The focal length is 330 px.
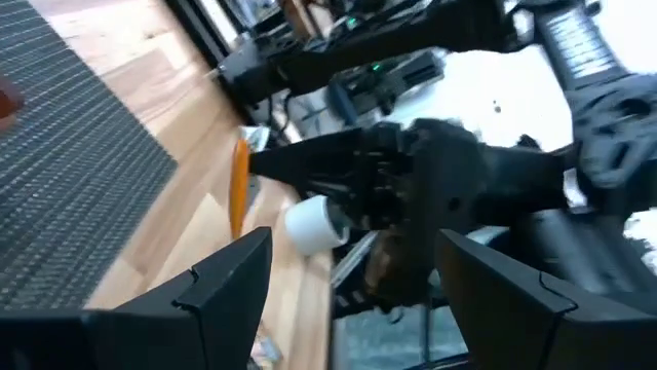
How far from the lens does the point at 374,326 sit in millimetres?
2466

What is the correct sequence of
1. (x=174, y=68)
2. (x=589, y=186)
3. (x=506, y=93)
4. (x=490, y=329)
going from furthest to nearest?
(x=506, y=93)
(x=174, y=68)
(x=589, y=186)
(x=490, y=329)

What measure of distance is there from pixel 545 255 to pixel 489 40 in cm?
29.4

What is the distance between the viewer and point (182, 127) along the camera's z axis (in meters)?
0.409

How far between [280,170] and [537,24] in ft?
0.926

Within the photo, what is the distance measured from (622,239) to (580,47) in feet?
0.563

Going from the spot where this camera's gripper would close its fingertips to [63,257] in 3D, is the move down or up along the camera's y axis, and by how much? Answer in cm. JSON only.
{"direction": "down", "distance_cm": 3.1}

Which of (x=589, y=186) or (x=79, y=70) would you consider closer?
(x=589, y=186)

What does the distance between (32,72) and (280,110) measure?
41.4 cm

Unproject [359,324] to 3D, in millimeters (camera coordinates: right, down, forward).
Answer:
(222, 1045, 2546)

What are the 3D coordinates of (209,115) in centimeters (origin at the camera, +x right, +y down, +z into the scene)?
(-17.3, -10.4, 47.6)

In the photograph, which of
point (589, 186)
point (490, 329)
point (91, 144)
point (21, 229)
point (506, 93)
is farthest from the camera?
point (506, 93)

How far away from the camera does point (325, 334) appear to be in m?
0.548

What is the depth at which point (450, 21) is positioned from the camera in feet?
1.270

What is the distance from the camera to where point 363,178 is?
0.193m

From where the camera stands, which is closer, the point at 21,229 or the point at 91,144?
the point at 21,229

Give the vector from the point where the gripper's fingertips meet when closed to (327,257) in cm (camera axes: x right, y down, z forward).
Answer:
(-1.6, 12.2, 56.6)

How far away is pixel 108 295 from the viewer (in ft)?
0.838

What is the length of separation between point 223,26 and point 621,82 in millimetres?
602

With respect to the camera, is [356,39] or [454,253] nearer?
[454,253]

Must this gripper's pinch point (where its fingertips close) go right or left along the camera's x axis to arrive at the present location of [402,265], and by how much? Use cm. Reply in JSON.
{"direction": "right", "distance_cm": 2.2}

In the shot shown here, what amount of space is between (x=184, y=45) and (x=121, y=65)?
0.483 ft

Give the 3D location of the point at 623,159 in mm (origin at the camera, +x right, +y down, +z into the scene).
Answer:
(168, -16, 189)

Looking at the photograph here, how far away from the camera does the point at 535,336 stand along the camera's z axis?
6.4 cm

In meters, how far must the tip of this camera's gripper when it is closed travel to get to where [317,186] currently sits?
0.105

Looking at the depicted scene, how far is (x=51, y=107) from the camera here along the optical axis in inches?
10.57

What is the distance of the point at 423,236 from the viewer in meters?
0.143
